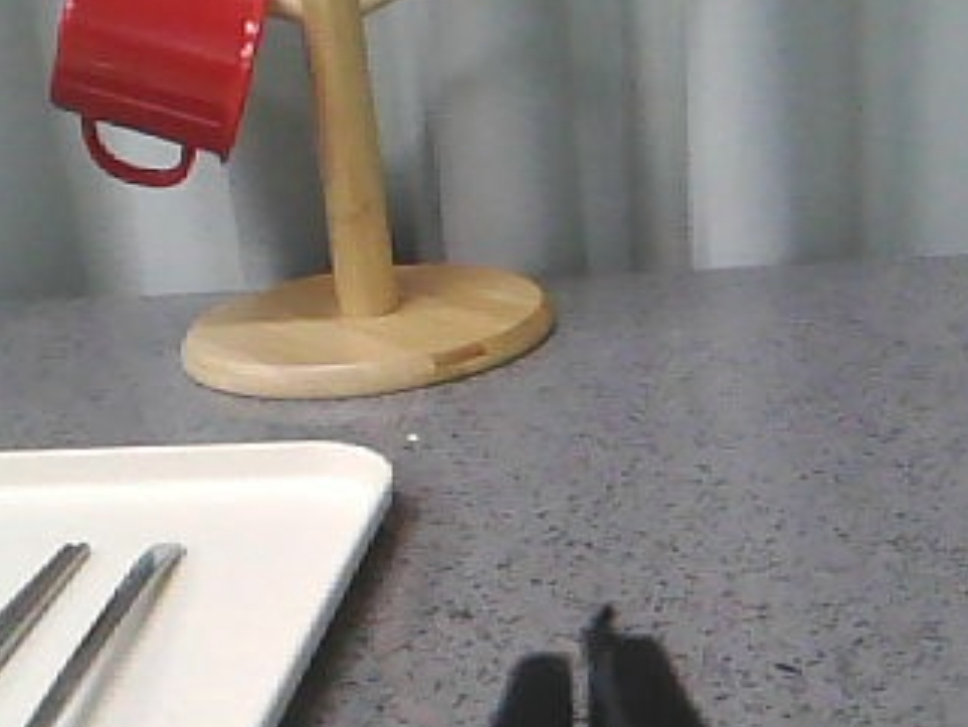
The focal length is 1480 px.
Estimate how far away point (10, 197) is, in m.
0.71
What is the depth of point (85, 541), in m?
0.43
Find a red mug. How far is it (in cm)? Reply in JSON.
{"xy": [161, 31], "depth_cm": 52.3}
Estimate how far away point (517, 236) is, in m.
0.68
